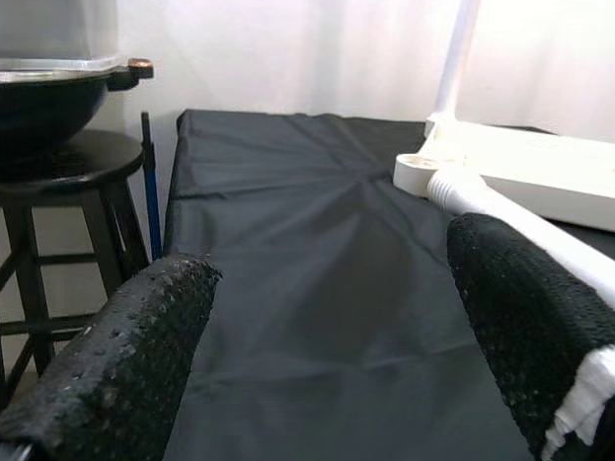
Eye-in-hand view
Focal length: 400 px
Prompt: Is the spot at pixel (317, 103) farther from the camera than the spot at pixel (200, 330), or is it the other way around? Answer in JSON.
Response: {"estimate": "spot at pixel (317, 103)"}

Prompt: Farther one, the spot at pixel (269, 296) or the spot at pixel (140, 447)? Answer in JSON.
Response: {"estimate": "spot at pixel (269, 296)"}

Prompt: Estimate the camera's range to the spot at pixel (422, 431). [millimetres] Answer in JSON.
Response: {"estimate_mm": 164}

Prompt: Which one is closer up, the spot at pixel (379, 355) or the spot at pixel (292, 151)? Answer in JSON.
Response: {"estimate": "spot at pixel (379, 355)"}

Prompt: Could you work out the distance between the spot at pixel (269, 296) and the spot at pixel (379, 355)? [millimetres] Answer in JSON.
Response: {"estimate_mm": 73}

Prompt: Could you work out the distance between the spot at pixel (422, 431) and the spot at pixel (200, 330)? [millimetres] Answer in JSON.
Response: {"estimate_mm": 117}

